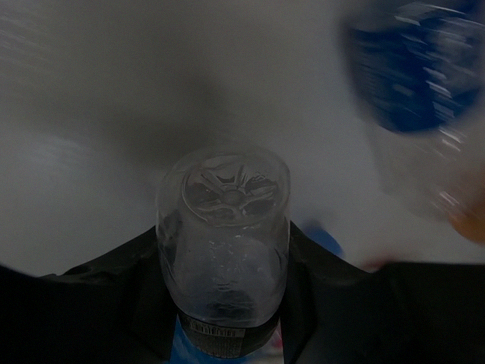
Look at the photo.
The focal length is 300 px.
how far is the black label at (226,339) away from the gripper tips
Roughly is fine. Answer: 6 centimeters
